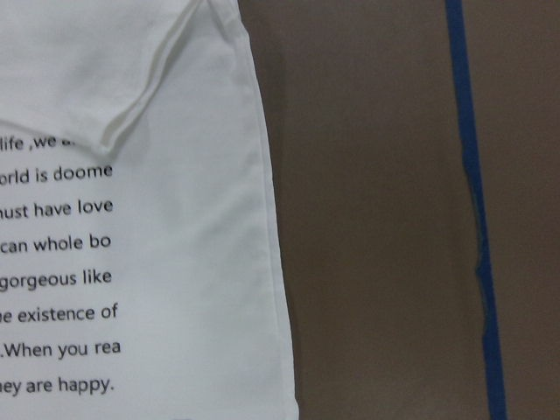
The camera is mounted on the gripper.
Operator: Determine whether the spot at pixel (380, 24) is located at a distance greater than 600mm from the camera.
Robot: Nope
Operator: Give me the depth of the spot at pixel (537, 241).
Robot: Roughly 23.1cm
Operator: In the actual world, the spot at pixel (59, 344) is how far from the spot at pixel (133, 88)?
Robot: Roughly 16.0cm
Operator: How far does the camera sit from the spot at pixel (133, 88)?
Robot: Roughly 24.6cm
